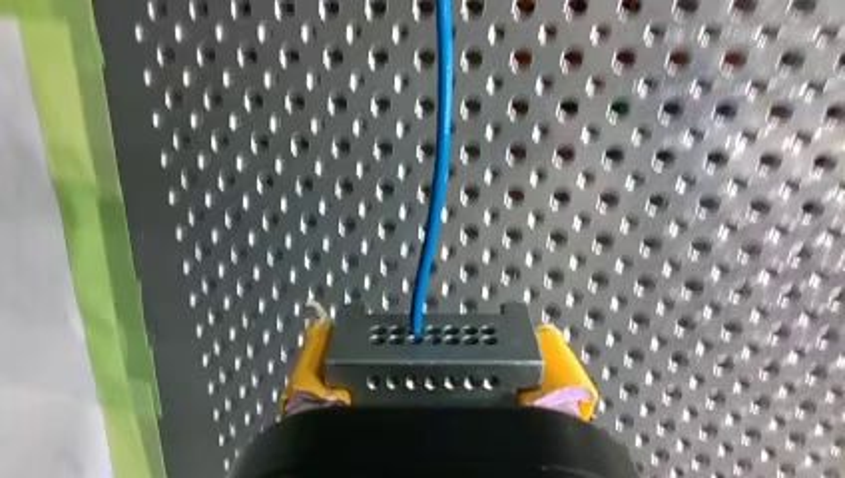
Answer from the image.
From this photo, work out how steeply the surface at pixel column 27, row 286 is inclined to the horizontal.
About 6°

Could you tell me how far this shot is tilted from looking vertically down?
About 26°

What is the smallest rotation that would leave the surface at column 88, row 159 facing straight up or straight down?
About 0°

